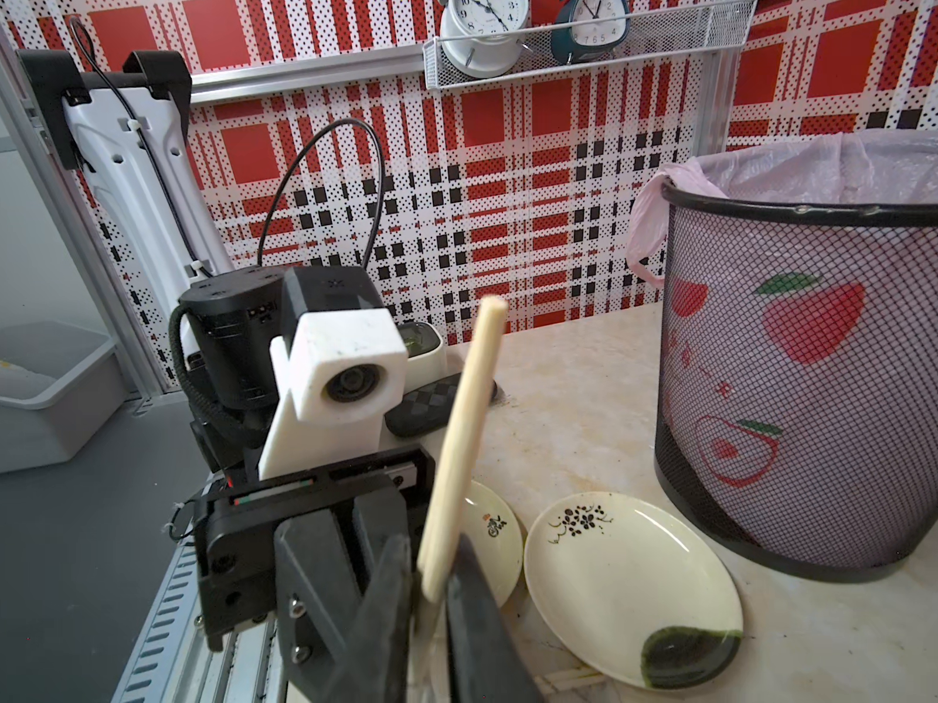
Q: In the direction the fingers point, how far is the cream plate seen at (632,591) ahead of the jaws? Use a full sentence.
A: The along-axis distance from the fingertips to the cream plate seen at (632,591) works out to 13.9 cm.
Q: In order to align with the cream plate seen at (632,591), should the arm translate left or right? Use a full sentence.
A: Relative to the end effector, the cream plate seen at (632,591) falls on the right.
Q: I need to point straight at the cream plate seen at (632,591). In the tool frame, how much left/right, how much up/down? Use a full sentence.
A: In the gripper's frame, pointing the fingers straight at the cream plate seen at (632,591) calls for a shift of 16.6 cm right and 21.7 cm down.
